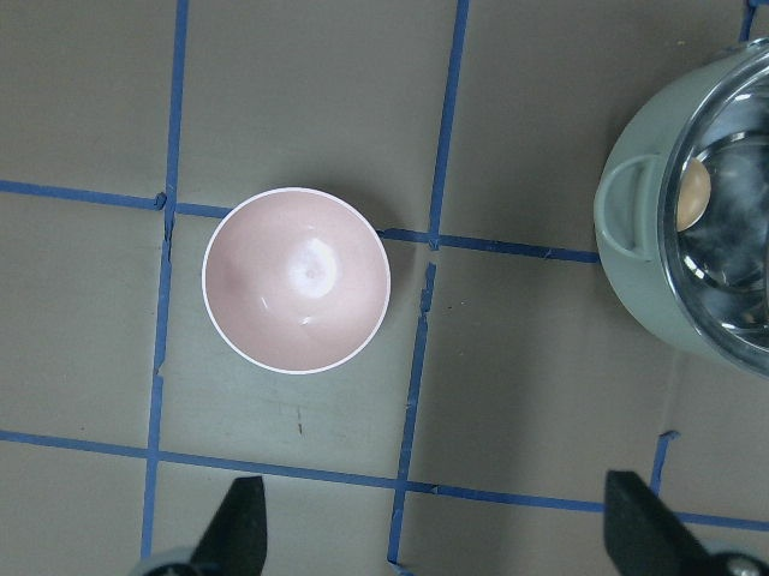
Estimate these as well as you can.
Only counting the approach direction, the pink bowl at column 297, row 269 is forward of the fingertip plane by 0.344 meters.
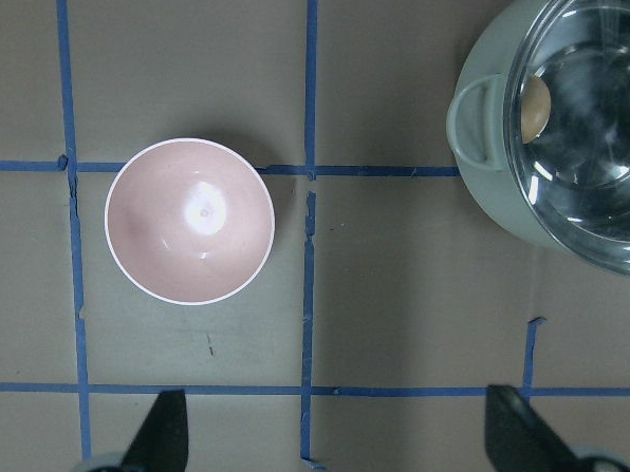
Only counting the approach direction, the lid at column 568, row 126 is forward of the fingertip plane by 0.305 meters.
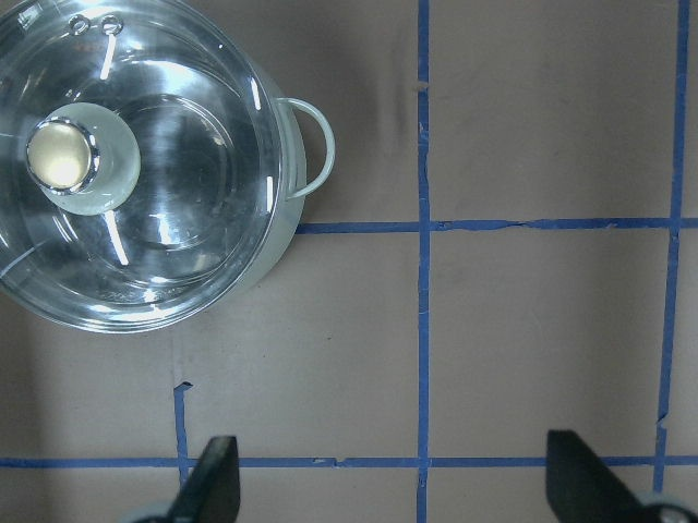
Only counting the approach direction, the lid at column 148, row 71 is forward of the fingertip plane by 0.227 meters.
